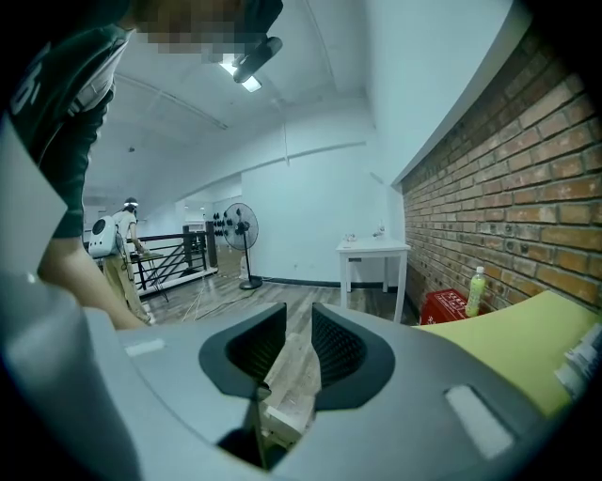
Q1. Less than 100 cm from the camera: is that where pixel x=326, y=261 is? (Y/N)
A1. N

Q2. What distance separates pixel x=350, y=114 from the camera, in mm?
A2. 1744

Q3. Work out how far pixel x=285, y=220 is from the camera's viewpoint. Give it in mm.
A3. 2291

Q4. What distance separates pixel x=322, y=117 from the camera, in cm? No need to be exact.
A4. 190

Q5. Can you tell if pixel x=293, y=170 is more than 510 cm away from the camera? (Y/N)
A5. N

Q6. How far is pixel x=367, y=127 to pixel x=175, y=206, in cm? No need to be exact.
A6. 586

